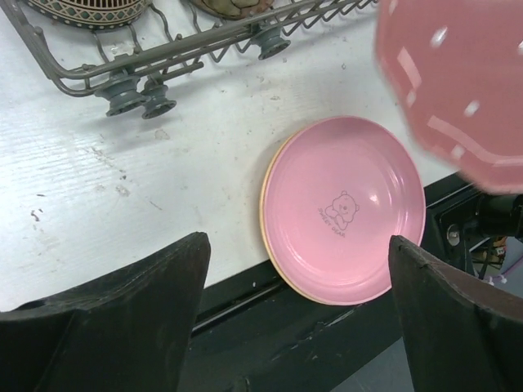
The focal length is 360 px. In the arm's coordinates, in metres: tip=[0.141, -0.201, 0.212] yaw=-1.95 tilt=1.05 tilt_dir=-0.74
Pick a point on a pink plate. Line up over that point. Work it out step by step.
Pink plate: at (344, 198)
Going straight down, the gripper lands at: (189, 230)
Offset right in the image ≈ 0.172 m
Offset up in the image ≈ 0.036 m
Image right, in the arm's axes = (cos(yaw), sin(yaw)) = (cos(-1.95), sin(-1.95)) = (-0.370, -0.929)
Image up, in the arm's axes = (-sin(yaw), cos(yaw)) = (0.929, -0.370)
Move = offset right × image right + offset up × image up = 0.172 × (-0.370, -0.929) + 0.036 × (0.929, -0.370) = (-0.030, -0.173) m
New position = tip + move = (0.141, -0.201) + (-0.030, -0.173) = (0.111, -0.374) m
Distance to move = √((-0.030)² + (-0.173)²) = 0.176 m
Lined up to begin with (within 0.02 m)? 0.176 ≥ 0.02, so no
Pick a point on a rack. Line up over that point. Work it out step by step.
Rack: at (122, 73)
Going straight down, the gripper lands at: (189, 230)
Offset right in the image ≈ -0.063 m
Offset up in the image ≈ 0.100 m
Image right, in the arm's axes = (cos(yaw), sin(yaw)) = (cos(-1.95), sin(-1.95)) = (-0.370, -0.929)
Image up, in the arm's axes = (-sin(yaw), cos(yaw)) = (0.929, -0.370)
Move = offset right × image right + offset up × image up = -0.063 × (-0.370, -0.929) + 0.100 × (0.929, -0.370) = (0.116, 0.022) m
New position = tip + move = (0.141, -0.201) + (0.116, 0.022) = (0.257, -0.179) m
Distance to move = √(0.116² + 0.022²) = 0.118 m
Lined up to begin with (within 0.02 m)? 0.118 ≥ 0.02, so no
